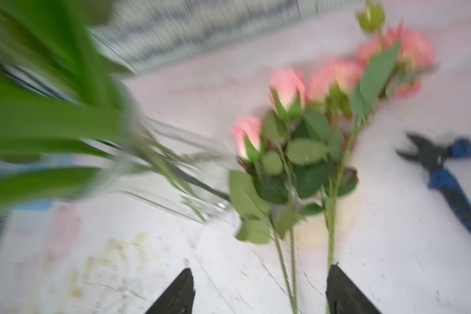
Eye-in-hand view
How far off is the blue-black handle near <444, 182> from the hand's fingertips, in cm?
About 21.0 cm
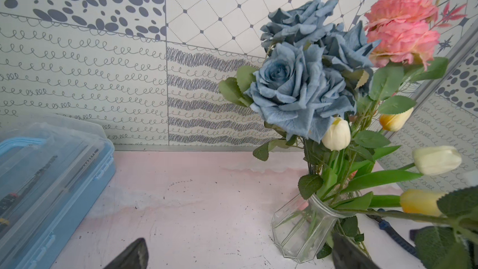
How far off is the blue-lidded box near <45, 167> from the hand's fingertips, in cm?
About 40.6 cm
